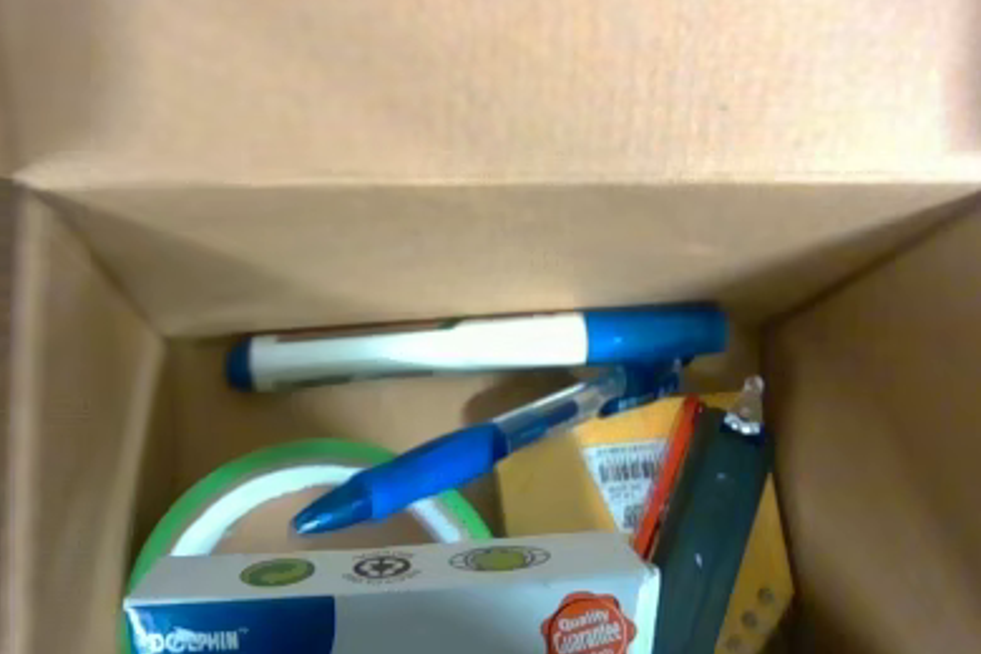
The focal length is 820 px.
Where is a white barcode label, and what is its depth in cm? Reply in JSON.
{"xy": [622, 464], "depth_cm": 22.7}
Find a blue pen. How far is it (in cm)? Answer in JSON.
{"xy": [438, 466], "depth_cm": 18.7}
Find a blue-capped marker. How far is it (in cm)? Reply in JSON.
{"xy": [672, 330], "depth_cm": 22.0}
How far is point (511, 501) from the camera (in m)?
0.231
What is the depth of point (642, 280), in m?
0.202
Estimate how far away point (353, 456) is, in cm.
19.3
